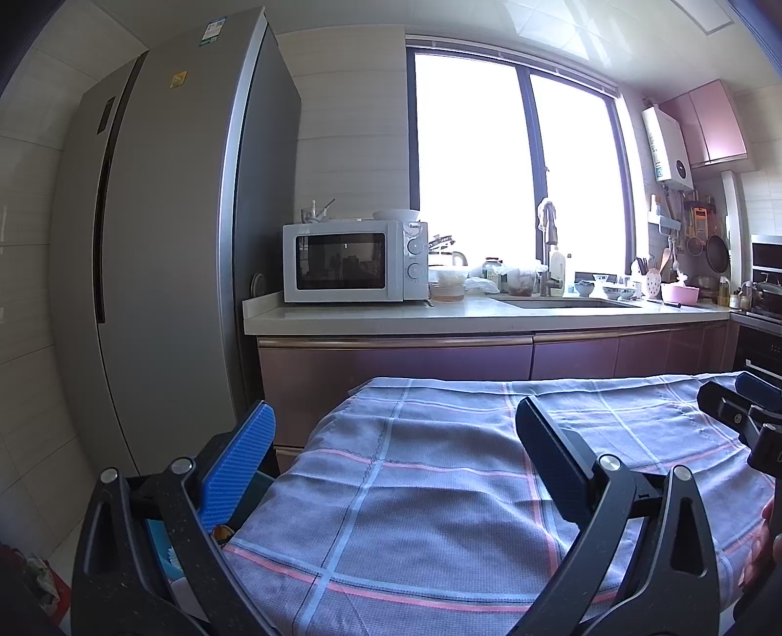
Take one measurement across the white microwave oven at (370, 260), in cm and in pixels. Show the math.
True size ≈ 44.9 cm
Endpoints: (283, 262), (427, 260)
Size in pixels = √((427 - 283)² + (262 - 260)²) = 144 px
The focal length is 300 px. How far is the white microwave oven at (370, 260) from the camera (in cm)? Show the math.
Depth = focal length · true size / size in pixels = 300 · 44.9 / 144 = 93.5 cm
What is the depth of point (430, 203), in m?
1.345
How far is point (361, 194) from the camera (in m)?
1.223
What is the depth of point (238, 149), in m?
0.616
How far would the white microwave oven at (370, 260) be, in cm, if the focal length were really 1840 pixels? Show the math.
Depth = focal length · true size / size in pixels = 1840 · 44.9 / 144 = 573.7 cm
